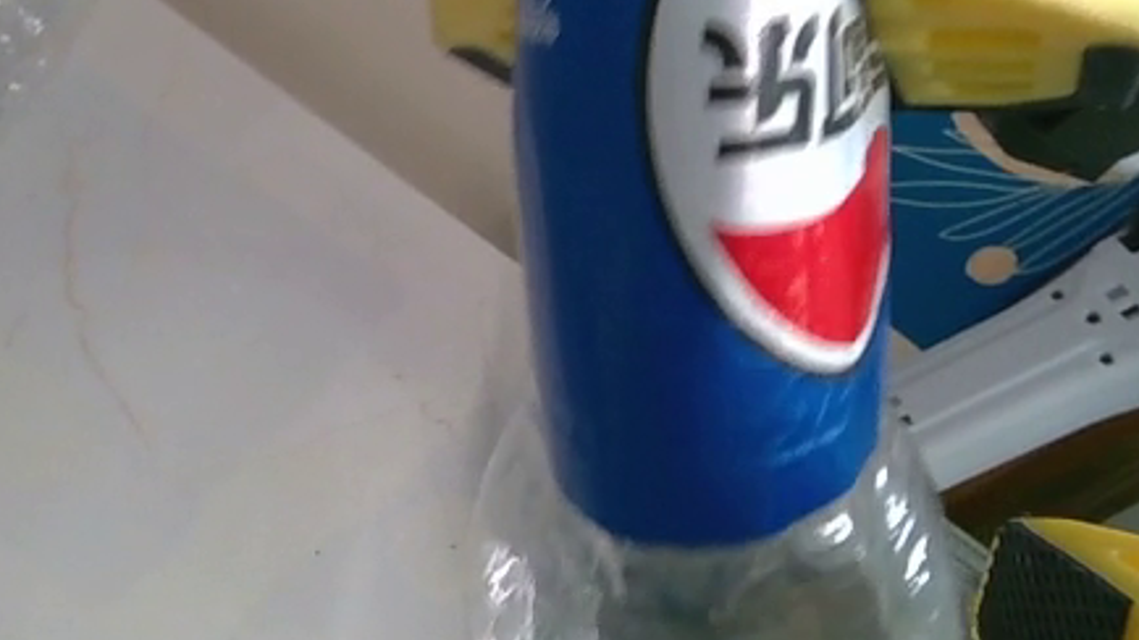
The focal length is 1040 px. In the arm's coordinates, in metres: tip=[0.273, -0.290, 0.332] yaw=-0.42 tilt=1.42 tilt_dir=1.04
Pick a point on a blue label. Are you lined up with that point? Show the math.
Blue label: pixel (699, 74)
Going straight down, the gripper lands at: (475, 576)
Error right in the picture: about -0.012 m (as if seen from straight overhead; perspective puts the point's pixel right of the landing spot)
Error up in the picture: about 0.013 m
Picture right, in the arm's axes = (cos(yaw), sin(yaw)) = (cos(-0.42), sin(-0.42)) = (0.913, -0.408)
Picture up, in the arm's axes = (-sin(yaw), cos(yaw)) = (0.408, 0.913)
Move = error right * picture right + error up * picture up = -0.012 * (0.913, -0.408) + 0.013 * (0.408, 0.913) = (-0.006, 0.017) m
New position = tip + move = (0.273, -0.290) + (-0.006, 0.017) = (0.267, -0.273) m
Length of the move = sqrt((-0.006)^2 + 0.017^2) = 0.018 m
Lined up (within 0.02 m)? 0.018 < 0.02, so yes
